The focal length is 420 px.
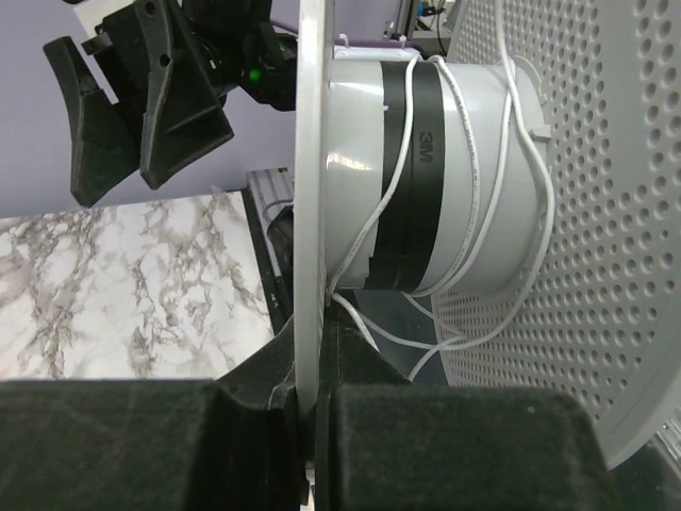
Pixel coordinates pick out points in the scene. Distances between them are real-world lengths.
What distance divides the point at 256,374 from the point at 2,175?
36.34 inches

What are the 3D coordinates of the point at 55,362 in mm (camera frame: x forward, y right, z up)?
(611, -427, -151)

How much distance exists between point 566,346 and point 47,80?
0.843 meters

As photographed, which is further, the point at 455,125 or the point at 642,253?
the point at 455,125

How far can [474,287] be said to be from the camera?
132mm

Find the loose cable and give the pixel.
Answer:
(476,205)

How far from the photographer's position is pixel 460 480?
30 millimetres

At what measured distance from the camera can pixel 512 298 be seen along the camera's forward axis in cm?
12.7

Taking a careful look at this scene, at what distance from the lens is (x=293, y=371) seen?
0.277 feet

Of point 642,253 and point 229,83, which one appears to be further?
point 229,83

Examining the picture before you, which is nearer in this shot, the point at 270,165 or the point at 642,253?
the point at 642,253

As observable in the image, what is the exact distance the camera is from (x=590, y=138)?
0.094 meters

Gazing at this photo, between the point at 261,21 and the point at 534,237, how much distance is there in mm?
365

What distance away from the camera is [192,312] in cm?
69.4

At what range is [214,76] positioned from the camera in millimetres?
351

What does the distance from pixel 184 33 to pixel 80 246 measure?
0.619 metres

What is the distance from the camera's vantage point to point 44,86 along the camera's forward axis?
67.6 cm

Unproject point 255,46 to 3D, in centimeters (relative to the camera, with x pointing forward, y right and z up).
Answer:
(38.9, -8.2, 20.1)
